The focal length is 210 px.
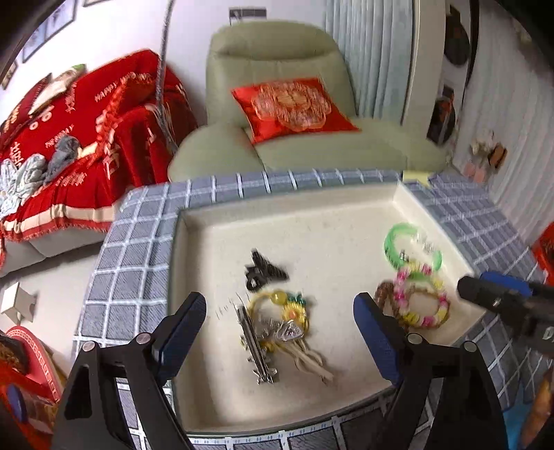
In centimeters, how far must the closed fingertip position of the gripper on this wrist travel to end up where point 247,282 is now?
5.0

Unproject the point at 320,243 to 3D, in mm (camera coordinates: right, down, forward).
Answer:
(43, 7, 221)

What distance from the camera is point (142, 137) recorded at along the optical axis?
0.530 m

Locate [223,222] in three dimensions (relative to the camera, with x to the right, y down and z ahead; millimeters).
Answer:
(-63, -16, 235)

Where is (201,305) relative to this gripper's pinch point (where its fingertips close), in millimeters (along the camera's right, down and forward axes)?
(-40, 1, -28)

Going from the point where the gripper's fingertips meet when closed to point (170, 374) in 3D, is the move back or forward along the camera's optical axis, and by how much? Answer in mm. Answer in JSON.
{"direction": "back", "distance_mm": 69}

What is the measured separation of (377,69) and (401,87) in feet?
0.527

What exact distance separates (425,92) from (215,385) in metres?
1.406

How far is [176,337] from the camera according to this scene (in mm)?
72

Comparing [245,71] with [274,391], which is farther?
[245,71]

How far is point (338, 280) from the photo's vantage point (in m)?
0.190

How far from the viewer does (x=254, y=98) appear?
28.09 inches

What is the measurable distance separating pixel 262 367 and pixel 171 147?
713 millimetres

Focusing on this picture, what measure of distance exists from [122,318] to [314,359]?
17.8cm

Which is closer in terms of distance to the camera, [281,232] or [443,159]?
[281,232]

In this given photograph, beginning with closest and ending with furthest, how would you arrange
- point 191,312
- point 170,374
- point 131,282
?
point 170,374, point 191,312, point 131,282

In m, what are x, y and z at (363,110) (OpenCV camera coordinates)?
(0.476, -0.721, 0.997)

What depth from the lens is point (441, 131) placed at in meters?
1.066

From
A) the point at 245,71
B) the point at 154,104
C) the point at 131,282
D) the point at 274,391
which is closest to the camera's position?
the point at 274,391

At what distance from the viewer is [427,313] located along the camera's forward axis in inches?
6.28

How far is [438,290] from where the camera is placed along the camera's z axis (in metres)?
0.166

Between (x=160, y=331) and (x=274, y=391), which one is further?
(x=274, y=391)

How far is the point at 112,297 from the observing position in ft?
0.542

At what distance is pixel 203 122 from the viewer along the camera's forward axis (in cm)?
123.3

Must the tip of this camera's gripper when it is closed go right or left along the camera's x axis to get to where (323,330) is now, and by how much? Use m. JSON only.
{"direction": "right", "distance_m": 0.036}

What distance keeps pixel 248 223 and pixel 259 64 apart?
98.3 cm

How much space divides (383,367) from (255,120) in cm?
80.2
